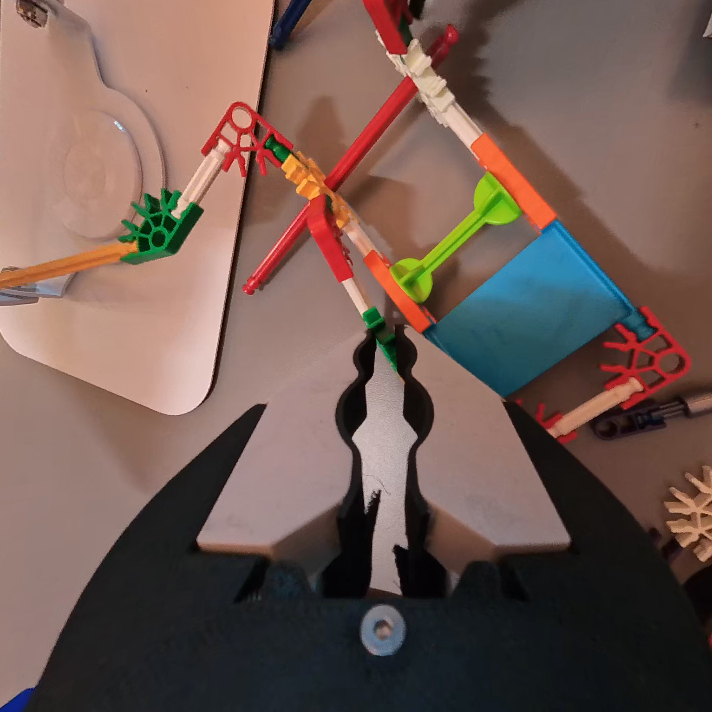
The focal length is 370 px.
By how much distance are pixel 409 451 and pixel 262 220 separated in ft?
0.428

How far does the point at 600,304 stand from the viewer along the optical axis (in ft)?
0.382

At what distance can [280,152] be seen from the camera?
14.8cm

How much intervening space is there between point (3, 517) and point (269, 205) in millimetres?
302

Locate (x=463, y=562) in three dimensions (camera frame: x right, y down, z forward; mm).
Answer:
(20, 37, 65)

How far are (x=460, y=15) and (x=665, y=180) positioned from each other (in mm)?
99

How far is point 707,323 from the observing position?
12.5 cm

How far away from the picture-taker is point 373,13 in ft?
0.353

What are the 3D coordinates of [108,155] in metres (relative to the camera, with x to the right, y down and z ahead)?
(-0.121, -0.099, 0.202)

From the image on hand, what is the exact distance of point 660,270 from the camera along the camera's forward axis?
0.423ft

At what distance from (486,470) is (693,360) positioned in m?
0.114

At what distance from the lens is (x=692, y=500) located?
126 millimetres

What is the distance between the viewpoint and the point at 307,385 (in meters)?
0.103

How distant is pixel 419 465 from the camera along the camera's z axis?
0.249 feet

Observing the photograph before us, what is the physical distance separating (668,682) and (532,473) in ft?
0.114

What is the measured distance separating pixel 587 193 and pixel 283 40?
0.143 meters

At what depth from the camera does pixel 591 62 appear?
0.432ft

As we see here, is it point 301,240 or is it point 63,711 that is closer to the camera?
point 63,711

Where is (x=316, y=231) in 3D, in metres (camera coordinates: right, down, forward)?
(-0.012, -0.041, 0.128)
